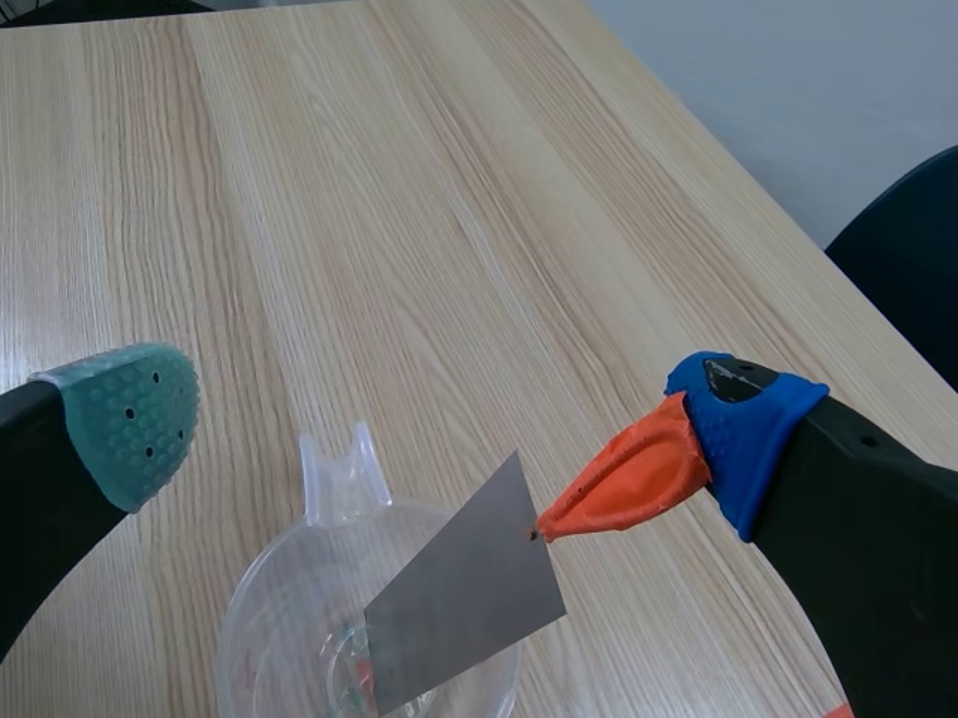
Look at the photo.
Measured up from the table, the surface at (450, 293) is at 0.0 cm.
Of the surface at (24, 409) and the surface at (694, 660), the surface at (24, 409) is higher.
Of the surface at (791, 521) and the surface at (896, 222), the surface at (791, 521) is higher.
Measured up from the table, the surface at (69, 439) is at 21.3 cm.
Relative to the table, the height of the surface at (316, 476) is 8.7 cm.
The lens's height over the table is 29.5 cm.
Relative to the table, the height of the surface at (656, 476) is 20.4 cm.
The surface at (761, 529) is 20.6 cm above the table.
